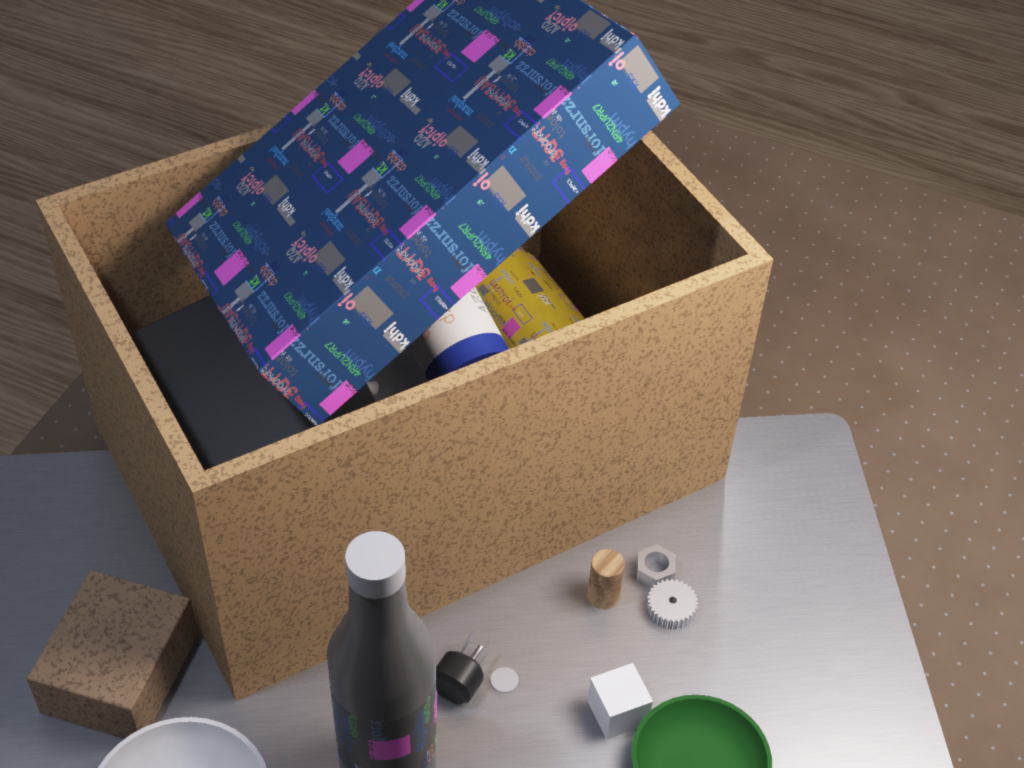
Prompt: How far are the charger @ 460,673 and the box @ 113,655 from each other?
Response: 21.5 centimetres

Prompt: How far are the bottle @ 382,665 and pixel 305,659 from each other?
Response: 18.5 centimetres

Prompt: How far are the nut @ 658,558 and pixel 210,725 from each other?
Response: 32.1 centimetres

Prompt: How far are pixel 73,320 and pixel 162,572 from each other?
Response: 18.0 centimetres

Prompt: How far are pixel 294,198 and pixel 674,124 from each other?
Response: 54.9 centimetres

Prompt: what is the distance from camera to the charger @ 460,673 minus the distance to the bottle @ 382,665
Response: 15.0 centimetres

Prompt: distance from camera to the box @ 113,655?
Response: 95.6 centimetres

